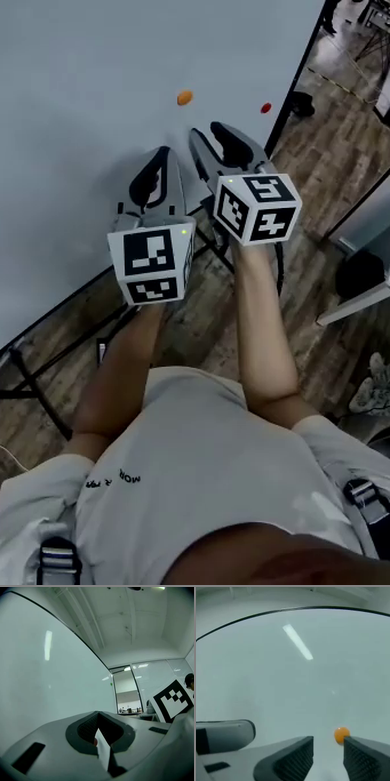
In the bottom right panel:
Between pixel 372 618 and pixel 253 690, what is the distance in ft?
1.458

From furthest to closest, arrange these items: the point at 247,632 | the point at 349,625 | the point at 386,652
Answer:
the point at 247,632 → the point at 349,625 → the point at 386,652

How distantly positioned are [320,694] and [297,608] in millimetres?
340

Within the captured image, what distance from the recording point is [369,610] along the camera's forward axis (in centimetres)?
25.7

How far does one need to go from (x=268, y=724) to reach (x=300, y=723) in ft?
0.218

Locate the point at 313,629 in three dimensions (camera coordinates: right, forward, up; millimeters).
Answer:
(52, 270, 160)

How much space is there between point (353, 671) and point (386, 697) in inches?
3.87

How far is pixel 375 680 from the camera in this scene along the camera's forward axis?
169mm

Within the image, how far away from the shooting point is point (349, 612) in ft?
0.887

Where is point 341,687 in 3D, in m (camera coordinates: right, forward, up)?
(0.098, 0.188, -0.007)

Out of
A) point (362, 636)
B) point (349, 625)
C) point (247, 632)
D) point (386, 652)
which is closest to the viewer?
point (386, 652)

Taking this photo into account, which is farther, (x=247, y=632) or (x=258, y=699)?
(x=247, y=632)

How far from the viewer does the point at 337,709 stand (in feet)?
0.573

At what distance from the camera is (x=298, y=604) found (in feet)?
4.078

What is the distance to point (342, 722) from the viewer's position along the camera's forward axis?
0.163 meters

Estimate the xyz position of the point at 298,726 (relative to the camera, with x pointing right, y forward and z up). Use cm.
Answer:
(0.8, 18.5, -8.2)

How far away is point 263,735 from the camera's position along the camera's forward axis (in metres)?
0.199

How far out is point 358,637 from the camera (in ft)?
0.727

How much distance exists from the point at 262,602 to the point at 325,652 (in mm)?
1585

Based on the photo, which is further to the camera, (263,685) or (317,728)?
(263,685)

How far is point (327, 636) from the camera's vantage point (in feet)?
0.813

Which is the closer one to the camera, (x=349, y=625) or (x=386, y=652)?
(x=386, y=652)

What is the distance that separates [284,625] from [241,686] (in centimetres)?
22.3
